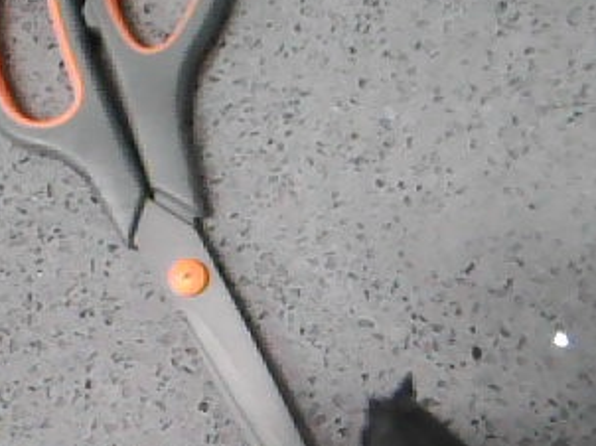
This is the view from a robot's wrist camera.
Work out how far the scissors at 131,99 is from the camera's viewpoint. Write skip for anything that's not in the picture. The scissors at 131,99 have a depth from the camera of 257 mm.
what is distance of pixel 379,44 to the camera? The scene depth at pixel 379,44 is 267 mm.
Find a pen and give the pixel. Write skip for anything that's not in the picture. skip
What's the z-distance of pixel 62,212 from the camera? Pixel 62,212 has a depth from the camera of 259 mm.
